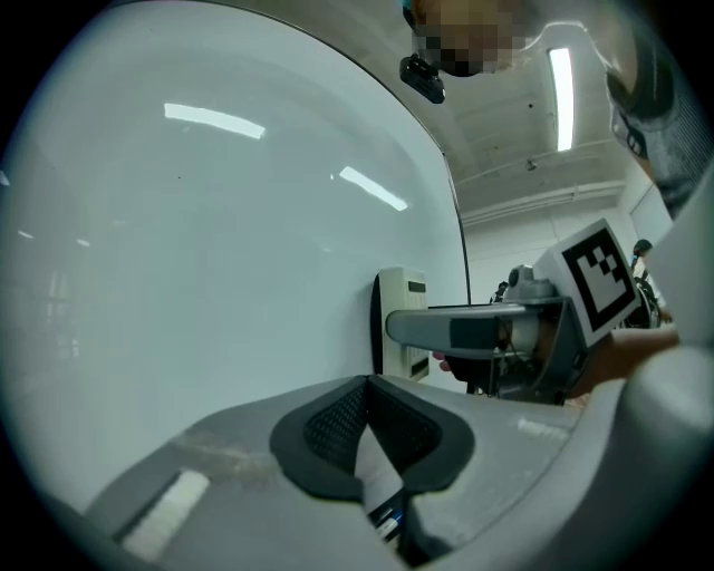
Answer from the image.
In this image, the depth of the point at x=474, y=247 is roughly 303.8 centimetres.
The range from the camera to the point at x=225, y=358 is 9.7 centimetres.
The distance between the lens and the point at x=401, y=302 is 16.6 centimetres.
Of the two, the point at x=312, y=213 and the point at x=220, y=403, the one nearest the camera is the point at x=220, y=403.
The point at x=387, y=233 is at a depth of 22.6 centimetres.
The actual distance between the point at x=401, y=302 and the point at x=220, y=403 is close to 17.9 centimetres.
